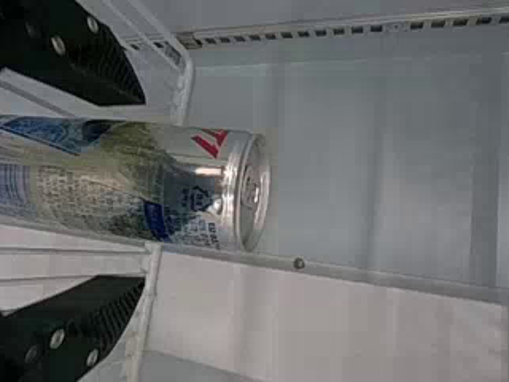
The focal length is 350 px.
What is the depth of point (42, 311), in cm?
11.8
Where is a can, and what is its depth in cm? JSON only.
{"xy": [156, 182], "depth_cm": 13.1}
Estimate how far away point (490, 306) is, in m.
0.22
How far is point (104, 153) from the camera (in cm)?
13.7
